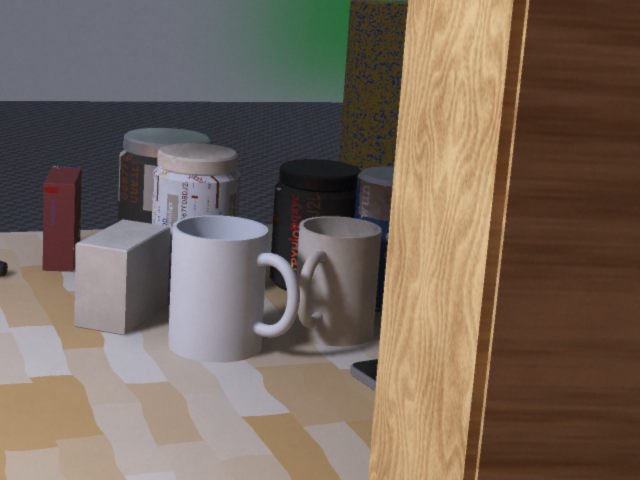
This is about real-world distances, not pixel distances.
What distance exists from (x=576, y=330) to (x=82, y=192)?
364.8cm

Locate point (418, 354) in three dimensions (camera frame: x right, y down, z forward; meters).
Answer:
(0.046, 0.054, 0.617)

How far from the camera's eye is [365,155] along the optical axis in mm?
3814

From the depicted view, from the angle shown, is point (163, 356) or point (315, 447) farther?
point (163, 356)

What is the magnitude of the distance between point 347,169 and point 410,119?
56.9 centimetres

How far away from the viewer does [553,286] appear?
1.645 ft

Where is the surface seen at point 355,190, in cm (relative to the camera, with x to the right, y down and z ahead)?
(3.3, -4.6, 121.2)

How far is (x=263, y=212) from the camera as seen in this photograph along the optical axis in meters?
3.967

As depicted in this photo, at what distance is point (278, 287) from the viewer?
123.8 cm

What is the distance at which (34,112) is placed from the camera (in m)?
5.260

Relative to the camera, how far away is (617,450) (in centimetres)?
52.4

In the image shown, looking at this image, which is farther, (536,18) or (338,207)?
(338,207)

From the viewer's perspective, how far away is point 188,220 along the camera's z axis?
3.510 feet

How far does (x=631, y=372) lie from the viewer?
51.5 centimetres

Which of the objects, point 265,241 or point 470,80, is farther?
point 265,241

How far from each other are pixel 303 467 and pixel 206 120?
4.542 meters

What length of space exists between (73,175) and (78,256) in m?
0.193
